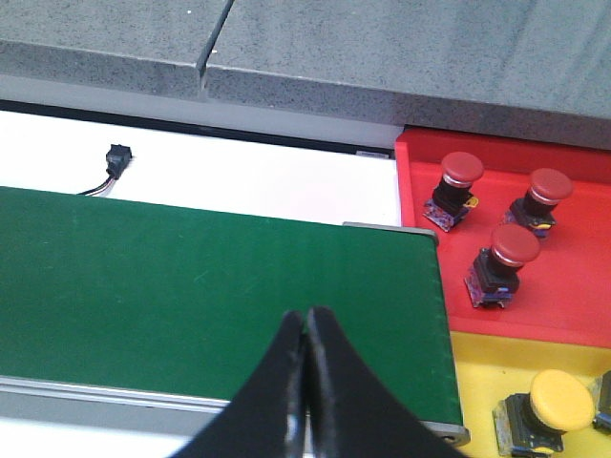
In gripper-forward terms, how far away is the yellow button at x=560, y=401 from the tips?
A: 21.2 centimeters
B: 13.5 centimeters
Answer:
B
For alignment with the red tray at x=560, y=304, would you move the gripper left or right?
A: right
B: left
Answer:
A
To aim straight at the yellow tray at x=497, y=367, how far up or down in the end effector's frame should the gripper travel?
A: down 17.6 centimeters
B: up 17.6 centimeters
Answer:
A
To get my fingers lined up with the yellow button at x=560, y=401, which way and how far do I move sideways?
A: right 15.3 centimeters
B: left 15.3 centimeters
Answer:
A
